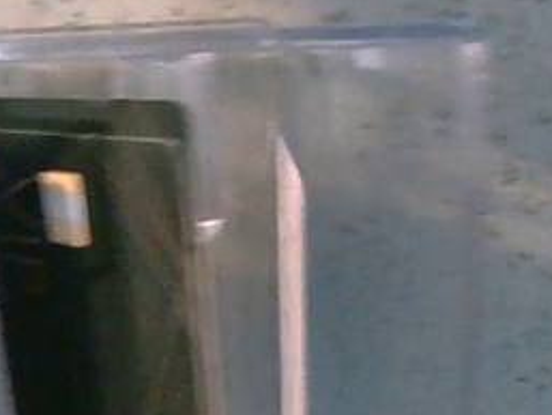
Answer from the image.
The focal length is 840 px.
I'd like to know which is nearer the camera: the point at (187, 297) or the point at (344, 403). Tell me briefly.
The point at (187, 297) is closer.
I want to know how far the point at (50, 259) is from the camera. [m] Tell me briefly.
I'd say 0.129 m.
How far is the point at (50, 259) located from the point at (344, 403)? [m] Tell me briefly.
Estimated: 0.077 m.
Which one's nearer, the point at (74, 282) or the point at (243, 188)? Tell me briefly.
That would be the point at (74, 282).
